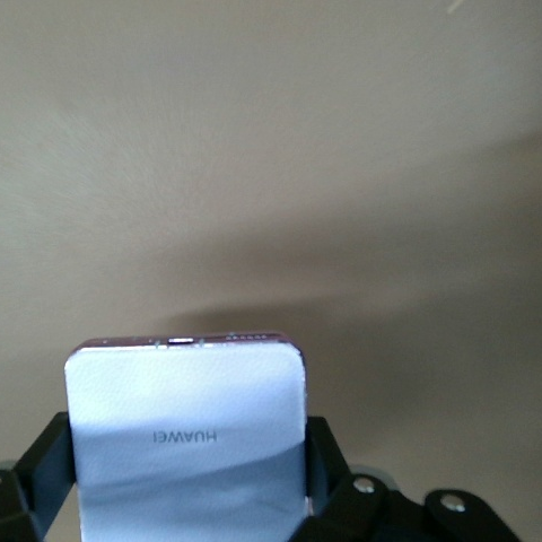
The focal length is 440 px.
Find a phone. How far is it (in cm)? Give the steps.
Location: (188, 424)
Edges: (73, 438), (304, 436)
Size in pixels = √((304 − 73)² + (438 − 436)²) = 231 px
True size ≈ 7.1 cm
Distance = focal length × true size / size in pixels = 440 × 7.1 / 231 = 13.5 cm
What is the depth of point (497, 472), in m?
0.231
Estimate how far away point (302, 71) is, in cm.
20.3
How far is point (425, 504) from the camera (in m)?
0.103
